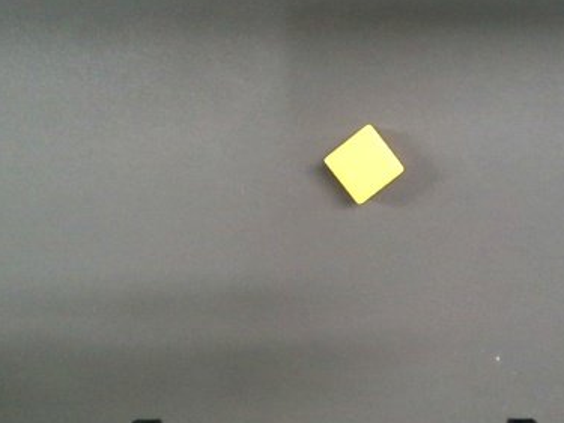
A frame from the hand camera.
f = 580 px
breadth of the yellow block: 5cm
distance from camera to the yellow block: 50cm
